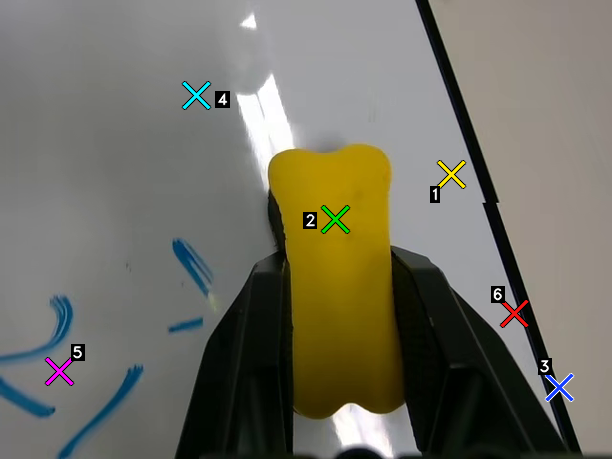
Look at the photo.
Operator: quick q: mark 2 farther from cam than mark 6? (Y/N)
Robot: N.
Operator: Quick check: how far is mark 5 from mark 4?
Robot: Around 8.7 cm.
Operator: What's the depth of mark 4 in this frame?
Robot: Around 11.2 cm.
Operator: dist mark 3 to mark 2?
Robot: Around 9.3 cm.
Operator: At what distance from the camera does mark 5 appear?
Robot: Around 10.1 cm.
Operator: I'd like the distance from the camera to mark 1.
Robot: Around 11.6 cm.
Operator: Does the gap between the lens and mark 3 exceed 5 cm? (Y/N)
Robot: Y.
